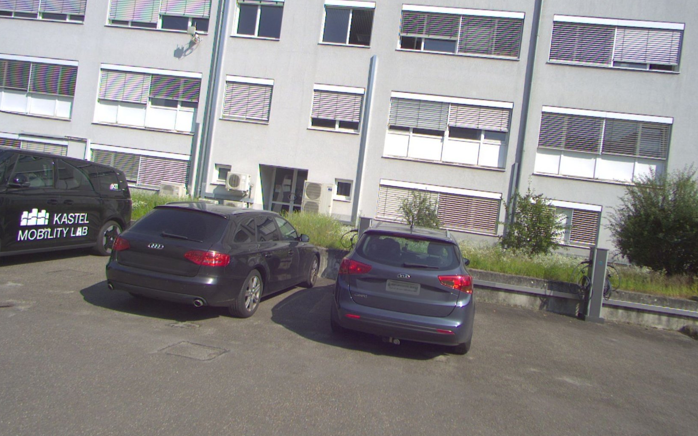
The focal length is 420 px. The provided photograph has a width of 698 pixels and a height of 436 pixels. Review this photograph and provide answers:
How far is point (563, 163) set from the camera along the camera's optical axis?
47.1 ft

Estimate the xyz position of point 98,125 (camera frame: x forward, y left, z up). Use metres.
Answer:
(16.76, 9.84, 3.49)

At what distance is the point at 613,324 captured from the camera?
335 inches

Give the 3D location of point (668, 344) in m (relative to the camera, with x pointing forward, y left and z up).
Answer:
(7.33, -5.68, -2.16)

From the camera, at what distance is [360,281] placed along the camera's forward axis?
15.6ft

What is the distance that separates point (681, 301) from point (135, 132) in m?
17.8

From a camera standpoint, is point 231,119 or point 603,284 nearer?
point 603,284

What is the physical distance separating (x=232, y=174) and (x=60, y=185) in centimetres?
811

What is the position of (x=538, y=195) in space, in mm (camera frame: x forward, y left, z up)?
(14316, -6505, 751)

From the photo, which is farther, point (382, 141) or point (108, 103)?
point (108, 103)

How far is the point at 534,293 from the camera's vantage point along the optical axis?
9.09m

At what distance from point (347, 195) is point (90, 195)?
879 cm

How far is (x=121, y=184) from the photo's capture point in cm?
928

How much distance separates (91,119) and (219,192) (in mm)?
5997

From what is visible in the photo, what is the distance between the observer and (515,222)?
549 inches

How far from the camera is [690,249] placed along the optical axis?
948 cm

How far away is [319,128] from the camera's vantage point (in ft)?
51.2

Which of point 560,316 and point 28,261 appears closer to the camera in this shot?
point 28,261

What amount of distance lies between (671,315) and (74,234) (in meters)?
12.0

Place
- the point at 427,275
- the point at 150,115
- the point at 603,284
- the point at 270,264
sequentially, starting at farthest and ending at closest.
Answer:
1. the point at 150,115
2. the point at 603,284
3. the point at 270,264
4. the point at 427,275

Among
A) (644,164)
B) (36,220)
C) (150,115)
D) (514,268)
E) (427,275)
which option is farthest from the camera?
(150,115)

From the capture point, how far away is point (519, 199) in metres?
12.5

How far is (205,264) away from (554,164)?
1309cm
